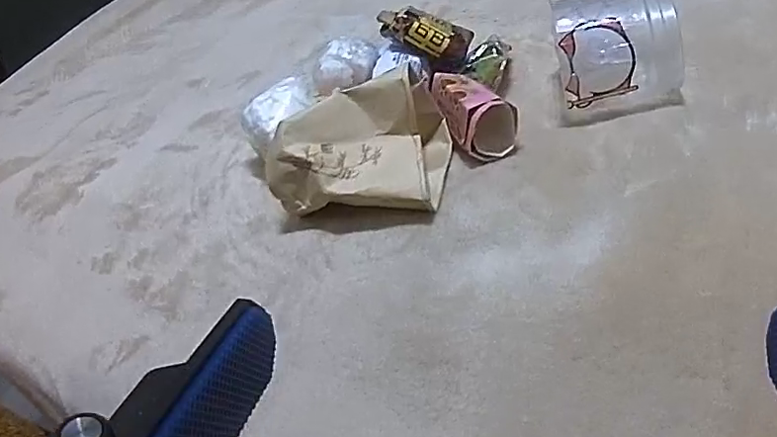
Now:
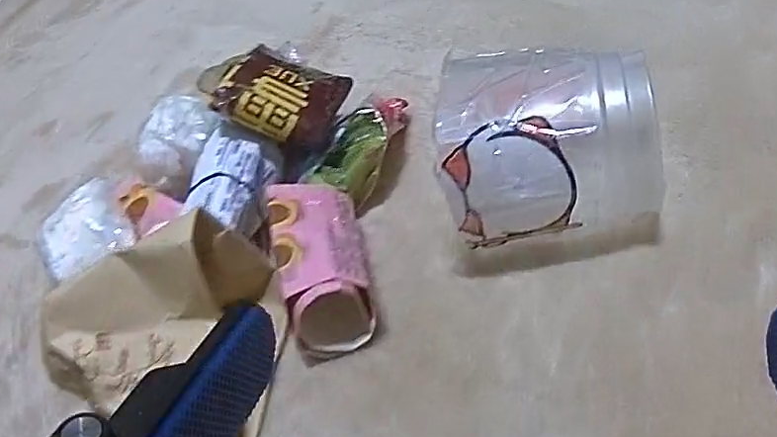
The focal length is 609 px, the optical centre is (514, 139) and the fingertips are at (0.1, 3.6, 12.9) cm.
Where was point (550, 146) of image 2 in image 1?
[620, 33]
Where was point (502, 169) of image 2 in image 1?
[593, 45]
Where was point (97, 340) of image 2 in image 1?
[321, 147]
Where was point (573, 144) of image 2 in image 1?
[634, 34]
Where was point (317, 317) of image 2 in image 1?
[485, 126]
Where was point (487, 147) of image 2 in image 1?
[584, 33]
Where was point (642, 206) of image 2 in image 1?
[672, 77]
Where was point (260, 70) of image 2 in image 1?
[419, 15]
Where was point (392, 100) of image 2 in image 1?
[502, 44]
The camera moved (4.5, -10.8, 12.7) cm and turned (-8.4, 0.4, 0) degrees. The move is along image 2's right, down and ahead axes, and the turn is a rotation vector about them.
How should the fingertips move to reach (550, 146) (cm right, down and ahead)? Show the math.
In image 1: (620, 33)
Lens distortion: small
Without the rotation = (620, 33) rotated by (8.4, -0.4, 0) degrees = (620, -62)
Disparity in y = -62 - 146 = -208 px
Pixels from centre = -62 - 139 = -201 px
Depth = (focal length * move down - pixels from centre * move ahead) / disparity = (609 * (-10.8) - (-201) * 12.7) / (-208) = (-6577.2 - (-2552.7)) / (-208) = -4024.5 / (-208) = 19.3 cm
Right of the camera = (x - centre x) * depth / focal length = (550 - 514) * 19.3 / 609 = 1.1 cm
Down from the camera = (y - centre y) * depth / focal length = (146 - 139) * 19.3 / 609 = 0.2 cm
From the fingertips = (right, down, depth) - fingertips = (1.1, 0.2, 19.3) - (0.1, 3.6, 12.9) = (1.0, -3.4, 6.4) cm
Between the fingers? no
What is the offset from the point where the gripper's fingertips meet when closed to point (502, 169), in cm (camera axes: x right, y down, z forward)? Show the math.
In image 1: (593, 45)
Lens distortion: small
Without the rotation = (593, 45) rotated by (8.4, -0.4, 0) degrees = (591, -49)
Disparity in y = -49 - 169 = -218 px
Pixels from centre = -49 - 139 = -188 px
Depth = (focal length * move down - pixels from centre * move ahead) / disparity = (609 * (-10.8) - (-188) * 12.7) / (-218) = (-6577.2 - (-2387.6)) / (-218) = -4189.6 / (-218) = 19.2 cm
Right of the camera = (x - centre x) * depth / focal length = (502 - 514) * 19.2 / 609 = -0.4 cm
Down from the camera = (y - centre y) * depth / focal length = (169 - 139) * 19.2 / 609 = 0.9 cm
From the fingertips = (right, down, depth) - fingertips = (-0.4, 0.9, 19.2) - (0.1, 3.6, 12.9) = (-0.5, -2.7, 6.3) cm
Between the fingers? no
